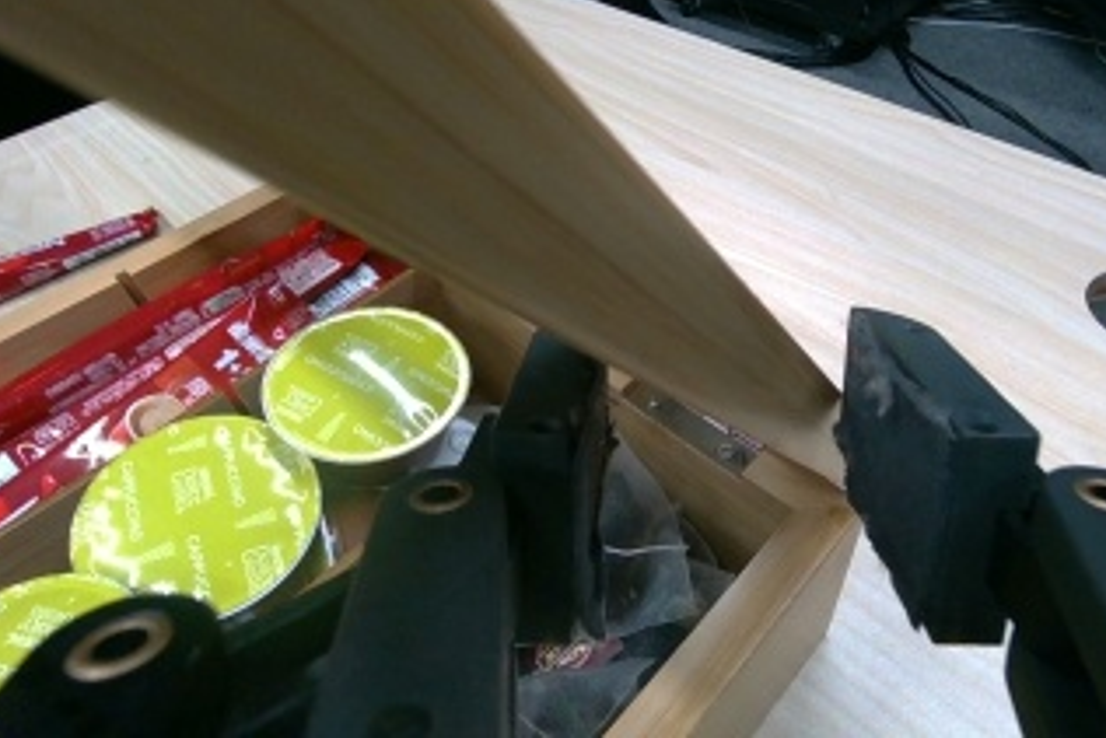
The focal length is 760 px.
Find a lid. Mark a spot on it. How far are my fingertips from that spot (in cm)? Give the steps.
Where the fingertips would meet: pixel (720, 362), depth ≈ 11.2 cm
Lid: pixel (201, 508), depth ≈ 18.2 cm
Ahead = object depth - fingertip depth = 18.2 - 11.2 = 7.0 cm
Right of the fingertips ≈ -11.9 cm
Down from the fingertips ≈ 4.0 cm
Straight-line distance = sqrt(ahead^2 + right^2 + down^2) = sqrt(7.0^2 + (-11.9)^2 + 4.0^2) = 14.4 cm
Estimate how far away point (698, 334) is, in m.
0.080
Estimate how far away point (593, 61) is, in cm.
48.3
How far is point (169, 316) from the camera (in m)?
0.233
